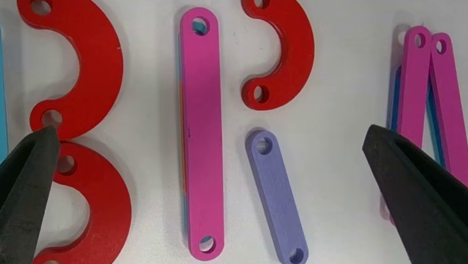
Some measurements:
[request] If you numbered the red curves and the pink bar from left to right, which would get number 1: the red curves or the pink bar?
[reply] the red curves
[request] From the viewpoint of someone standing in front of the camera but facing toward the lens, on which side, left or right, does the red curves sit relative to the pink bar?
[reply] right
